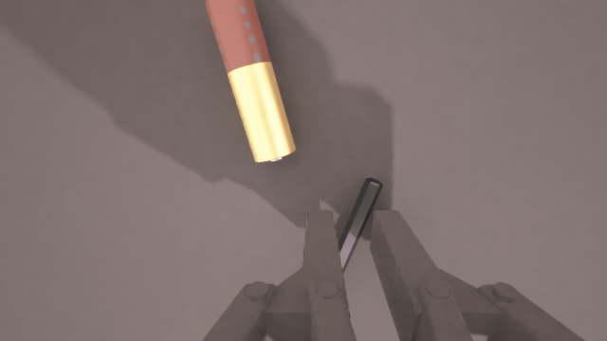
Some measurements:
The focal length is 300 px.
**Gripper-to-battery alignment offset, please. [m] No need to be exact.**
Left: 0.03 meters, then up: 0.05 meters

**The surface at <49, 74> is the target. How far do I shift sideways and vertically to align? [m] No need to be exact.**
Left: 0.12 meters, then up: 0.05 meters

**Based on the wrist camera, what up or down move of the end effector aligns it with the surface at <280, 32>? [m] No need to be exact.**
Up: 0.06 meters

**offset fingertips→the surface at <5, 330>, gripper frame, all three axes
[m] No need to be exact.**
Left: 0.18 meters, then down: 0.09 meters, then forward: 0.03 meters

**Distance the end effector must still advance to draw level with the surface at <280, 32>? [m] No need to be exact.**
0.02 meters

